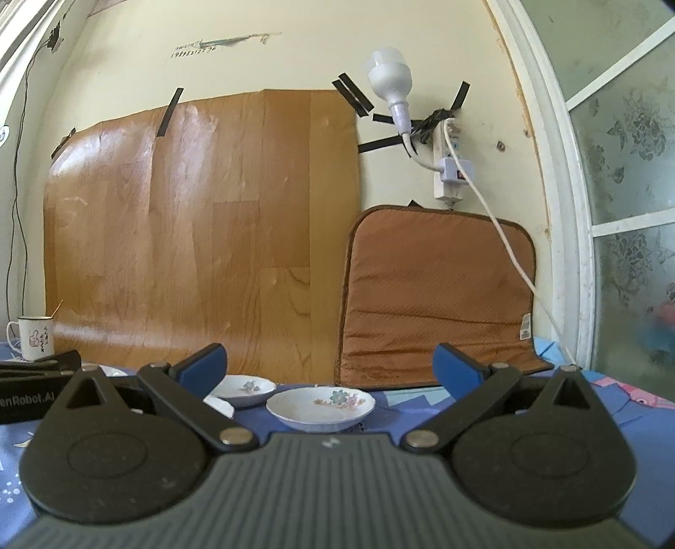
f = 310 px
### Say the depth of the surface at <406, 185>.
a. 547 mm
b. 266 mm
a.

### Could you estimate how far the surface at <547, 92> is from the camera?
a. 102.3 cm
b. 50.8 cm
b.

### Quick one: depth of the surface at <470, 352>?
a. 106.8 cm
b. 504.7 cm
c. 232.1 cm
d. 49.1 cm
d.

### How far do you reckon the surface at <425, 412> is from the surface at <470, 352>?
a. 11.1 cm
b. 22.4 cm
b.

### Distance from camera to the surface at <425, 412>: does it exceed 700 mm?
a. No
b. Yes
a.

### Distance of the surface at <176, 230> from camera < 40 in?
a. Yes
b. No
a.

